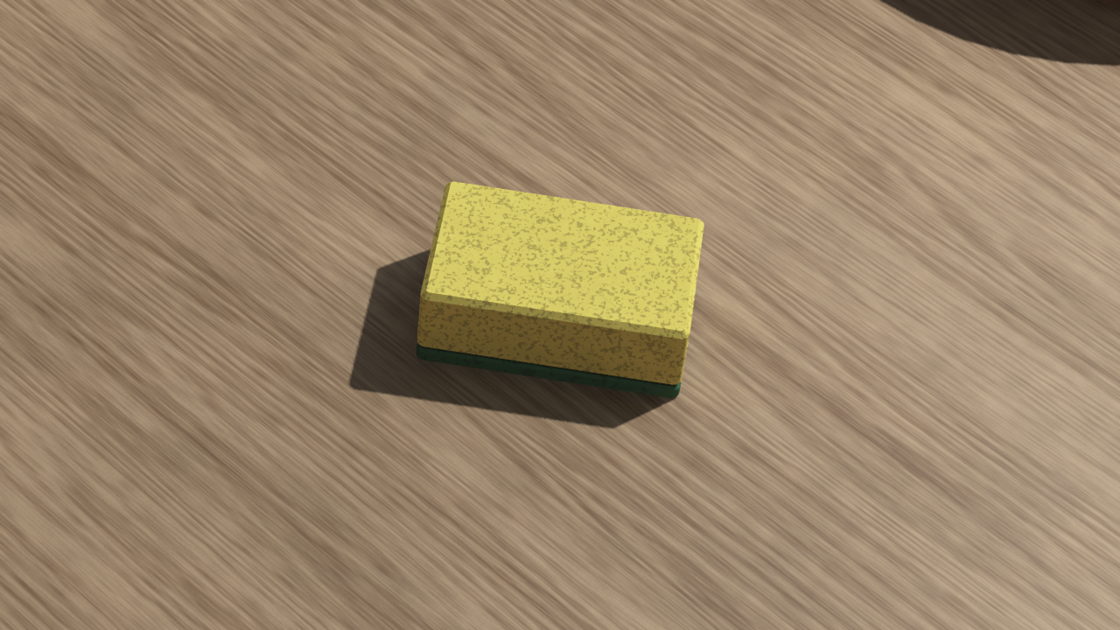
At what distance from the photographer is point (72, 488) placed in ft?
3.14

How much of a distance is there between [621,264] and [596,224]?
22 mm

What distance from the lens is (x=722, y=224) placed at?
1.08 meters

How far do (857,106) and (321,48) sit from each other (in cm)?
21.6

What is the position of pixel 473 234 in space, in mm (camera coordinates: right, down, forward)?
(-31, -29, 1012)

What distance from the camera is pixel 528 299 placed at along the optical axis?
99.2cm

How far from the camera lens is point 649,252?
1014 millimetres

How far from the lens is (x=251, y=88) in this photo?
110.7 centimetres

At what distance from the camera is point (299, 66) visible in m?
1.12

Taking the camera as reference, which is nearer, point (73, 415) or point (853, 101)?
point (73, 415)

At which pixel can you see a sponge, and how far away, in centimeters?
(560,290), 99.6 centimeters

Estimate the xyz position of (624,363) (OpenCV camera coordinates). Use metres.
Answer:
(0.023, 0.017, 1.000)

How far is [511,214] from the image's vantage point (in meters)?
1.02

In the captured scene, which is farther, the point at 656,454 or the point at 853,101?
the point at 853,101

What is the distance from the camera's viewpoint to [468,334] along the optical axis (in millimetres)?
1000

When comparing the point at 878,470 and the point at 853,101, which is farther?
the point at 853,101

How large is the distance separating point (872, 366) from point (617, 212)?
0.358 feet

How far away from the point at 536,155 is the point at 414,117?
0.05m
